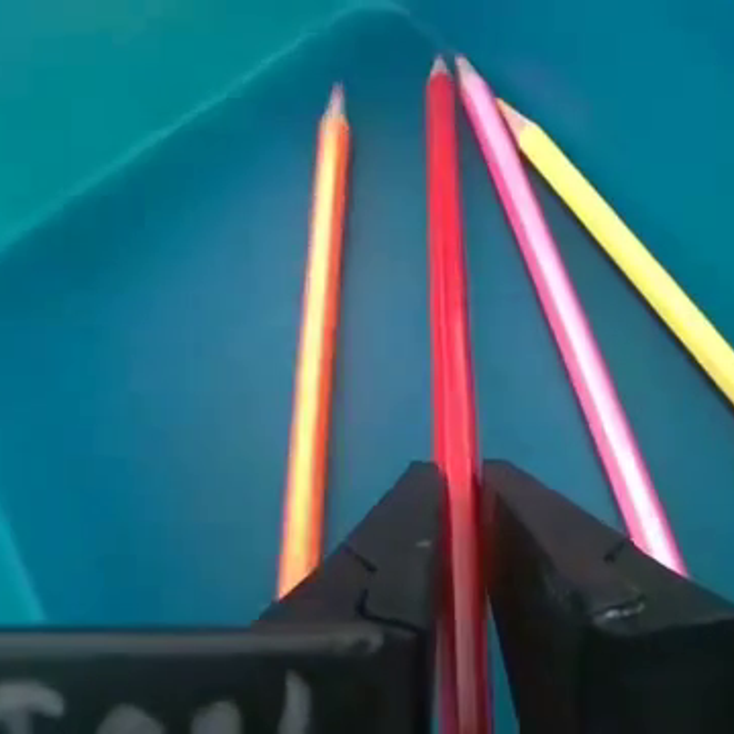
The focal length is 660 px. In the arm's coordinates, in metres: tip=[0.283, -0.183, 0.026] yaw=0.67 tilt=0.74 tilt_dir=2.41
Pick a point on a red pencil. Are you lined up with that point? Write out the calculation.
Red pencil: pixel (441, 121)
Going straight down, the gripper lands at: (468, 519)
Gap right in the image ~ -0.003 m
Gap up in the image ~ 0.097 m
Image right, in the arm's axes = (cos(yaw), sin(yaw)) = (cos(0.67), sin(0.67)) = (0.784, 0.621)
Image up, in the arm's axes = (-sin(yaw), cos(yaw)) = (-0.621, 0.784)
Move = gap right * image right + gap up * image up = -0.003 * (0.784, 0.621) + 0.097 * (-0.621, 0.784) = (-0.063, 0.074) m
Goal = tip + move = (0.283, -0.183) + (-0.063, 0.074) = (0.220, -0.109) m
Length of the move = sqrt((-0.063)**2 + 0.074**2) = 0.097 m
Lined up (within 0.02 m)? 0.097 >= 0.02, so no
